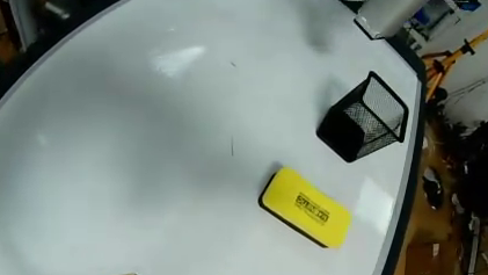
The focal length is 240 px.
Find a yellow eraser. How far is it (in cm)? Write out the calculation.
Position in the image: (290, 197)
Edge pixels: (294, 229), (319, 191)
Size in the image = √((319 − 294)² + (229 − 191)²) = 45 px
Real size ≈ 5.3 cm
Distance = focal length × real size / size in the image = 240 × 5.3 / 45 = 28.3 cm
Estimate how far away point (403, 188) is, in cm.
39.3
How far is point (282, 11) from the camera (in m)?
0.40
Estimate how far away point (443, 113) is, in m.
2.27
